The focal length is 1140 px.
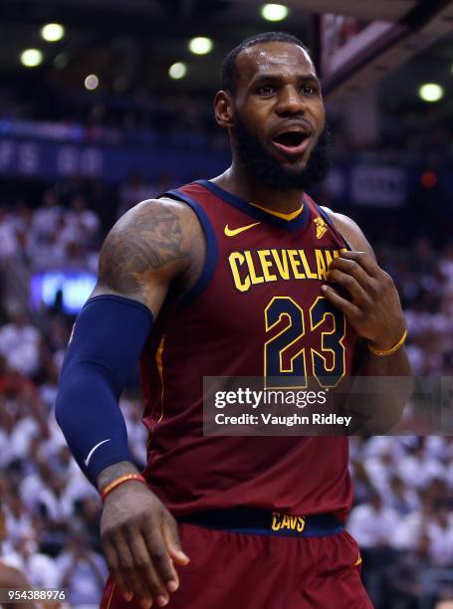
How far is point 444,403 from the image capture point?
4.13m

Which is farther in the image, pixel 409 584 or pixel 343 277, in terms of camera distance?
pixel 409 584

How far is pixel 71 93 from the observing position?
23703 millimetres

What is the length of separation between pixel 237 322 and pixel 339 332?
14.1 inches

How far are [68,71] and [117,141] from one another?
227 inches

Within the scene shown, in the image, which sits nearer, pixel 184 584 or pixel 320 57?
pixel 184 584

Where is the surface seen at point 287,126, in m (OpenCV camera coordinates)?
(0.18, -0.52, 3.34)

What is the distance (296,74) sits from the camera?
3400mm

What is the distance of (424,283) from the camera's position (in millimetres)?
18172

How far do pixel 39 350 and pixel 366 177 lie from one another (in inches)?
380

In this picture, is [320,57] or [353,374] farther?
[320,57]

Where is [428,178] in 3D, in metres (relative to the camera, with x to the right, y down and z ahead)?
(3.94, -2.45, 22.30)

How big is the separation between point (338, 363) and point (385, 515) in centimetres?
810

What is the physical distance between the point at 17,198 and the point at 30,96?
15.3 ft

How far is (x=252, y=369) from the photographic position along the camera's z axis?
10.6 ft

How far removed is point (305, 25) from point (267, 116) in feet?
70.0

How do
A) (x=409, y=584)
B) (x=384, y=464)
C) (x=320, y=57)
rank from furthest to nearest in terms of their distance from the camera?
1. (x=384, y=464)
2. (x=409, y=584)
3. (x=320, y=57)

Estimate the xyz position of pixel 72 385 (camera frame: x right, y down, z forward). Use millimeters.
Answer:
(-392, 206, 2910)

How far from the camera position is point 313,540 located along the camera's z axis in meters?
3.25

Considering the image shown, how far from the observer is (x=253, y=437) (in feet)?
10.5

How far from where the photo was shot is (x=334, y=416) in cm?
340

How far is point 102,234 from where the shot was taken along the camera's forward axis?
18.4 metres

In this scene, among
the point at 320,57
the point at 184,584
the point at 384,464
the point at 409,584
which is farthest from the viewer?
the point at 384,464
